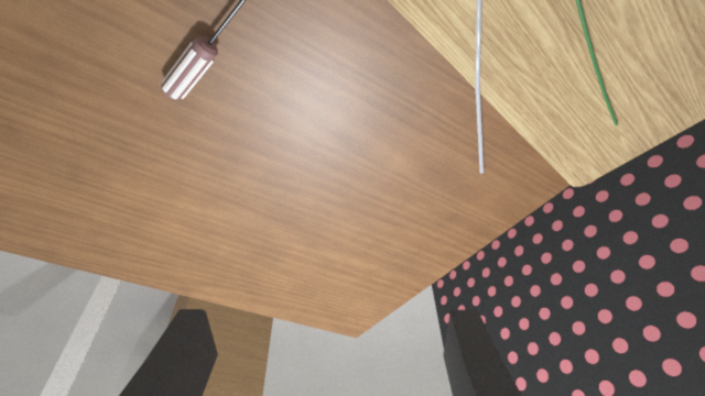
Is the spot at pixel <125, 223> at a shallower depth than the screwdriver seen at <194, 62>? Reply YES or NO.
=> NO
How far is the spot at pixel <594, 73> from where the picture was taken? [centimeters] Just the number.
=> 35
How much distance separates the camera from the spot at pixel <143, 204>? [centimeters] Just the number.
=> 47
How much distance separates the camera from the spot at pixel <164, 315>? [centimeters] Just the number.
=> 223
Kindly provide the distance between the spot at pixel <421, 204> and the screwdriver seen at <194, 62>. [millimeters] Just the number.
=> 300
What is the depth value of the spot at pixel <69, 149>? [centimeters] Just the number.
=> 41
